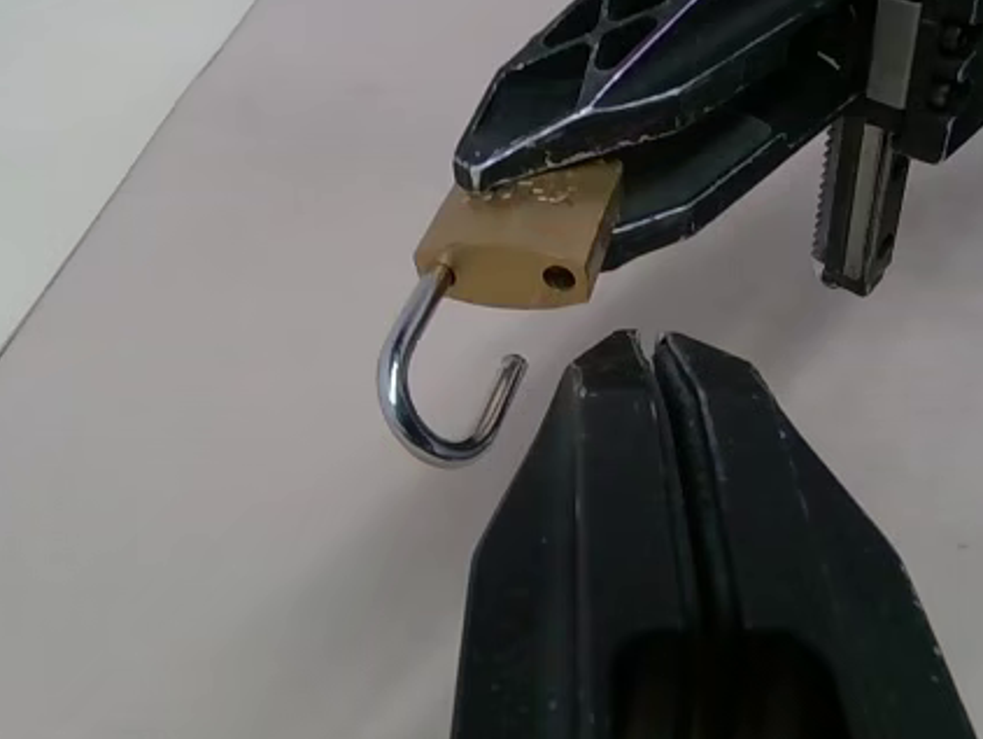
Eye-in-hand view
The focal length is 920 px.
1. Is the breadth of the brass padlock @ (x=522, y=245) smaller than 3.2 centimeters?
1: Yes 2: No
1
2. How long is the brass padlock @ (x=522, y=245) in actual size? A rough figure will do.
3 centimeters.
